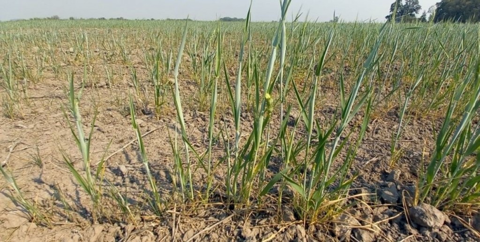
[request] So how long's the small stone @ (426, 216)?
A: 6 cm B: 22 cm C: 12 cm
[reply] A
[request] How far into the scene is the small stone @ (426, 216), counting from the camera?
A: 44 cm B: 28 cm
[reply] A
